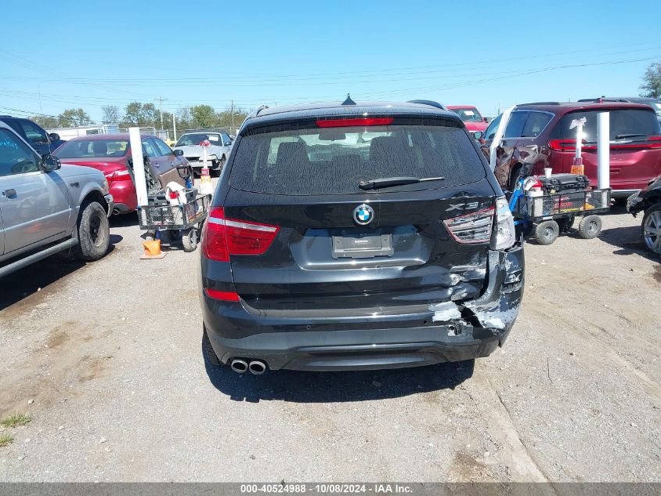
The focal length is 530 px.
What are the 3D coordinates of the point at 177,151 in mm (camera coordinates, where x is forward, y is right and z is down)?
(12880, -3742, -2354)

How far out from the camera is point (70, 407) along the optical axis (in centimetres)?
355

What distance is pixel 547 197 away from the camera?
706 centimetres

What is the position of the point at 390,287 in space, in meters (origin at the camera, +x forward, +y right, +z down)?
(2.93, 0.33, 0.22)

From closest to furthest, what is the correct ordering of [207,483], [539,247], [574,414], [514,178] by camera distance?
[207,483]
[574,414]
[539,247]
[514,178]

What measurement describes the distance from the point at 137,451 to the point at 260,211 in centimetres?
156

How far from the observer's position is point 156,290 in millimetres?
5975

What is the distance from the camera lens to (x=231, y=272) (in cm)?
295

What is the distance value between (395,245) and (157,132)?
43.1 meters

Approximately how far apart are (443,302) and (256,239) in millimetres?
1106

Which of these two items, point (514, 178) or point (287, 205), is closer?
point (287, 205)

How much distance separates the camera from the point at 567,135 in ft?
26.7

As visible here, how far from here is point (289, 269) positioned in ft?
9.44

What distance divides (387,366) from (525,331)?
6.49 feet

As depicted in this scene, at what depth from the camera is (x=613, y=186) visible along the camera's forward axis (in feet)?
27.6

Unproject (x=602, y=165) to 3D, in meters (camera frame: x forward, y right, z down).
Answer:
(7.70, 3.97, -1.20)

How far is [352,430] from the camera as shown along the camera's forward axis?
3.20m

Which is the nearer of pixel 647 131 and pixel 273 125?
pixel 273 125

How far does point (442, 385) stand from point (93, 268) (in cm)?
519

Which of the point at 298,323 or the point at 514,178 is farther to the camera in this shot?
the point at 514,178

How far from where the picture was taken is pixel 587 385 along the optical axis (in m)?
3.60

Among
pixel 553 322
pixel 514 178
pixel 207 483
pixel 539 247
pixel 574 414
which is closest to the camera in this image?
pixel 207 483

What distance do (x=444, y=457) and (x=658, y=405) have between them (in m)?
1.50
